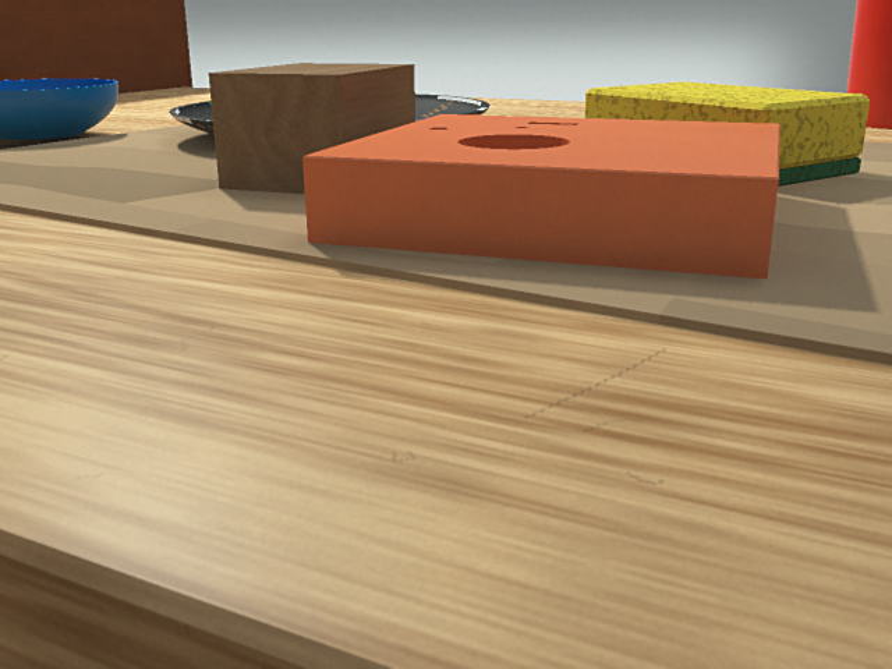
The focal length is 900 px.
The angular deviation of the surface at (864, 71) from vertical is 2 degrees.
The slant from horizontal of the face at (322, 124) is 90 degrees.
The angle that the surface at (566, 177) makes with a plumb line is 1 degree.
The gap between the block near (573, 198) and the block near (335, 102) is 18 millimeters.
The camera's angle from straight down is 70 degrees.
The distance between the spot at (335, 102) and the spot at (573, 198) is 115 millimeters.
